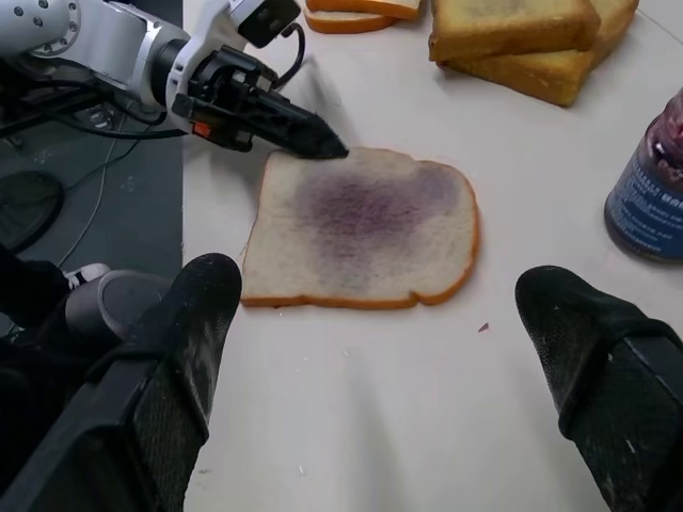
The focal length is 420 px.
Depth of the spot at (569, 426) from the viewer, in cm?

8.1 cm.

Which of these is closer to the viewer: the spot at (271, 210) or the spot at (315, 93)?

The spot at (271, 210).

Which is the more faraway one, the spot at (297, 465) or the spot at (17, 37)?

The spot at (17, 37).

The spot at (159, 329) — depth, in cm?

7.1 cm.

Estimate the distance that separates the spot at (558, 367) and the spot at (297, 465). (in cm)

14.9 cm.

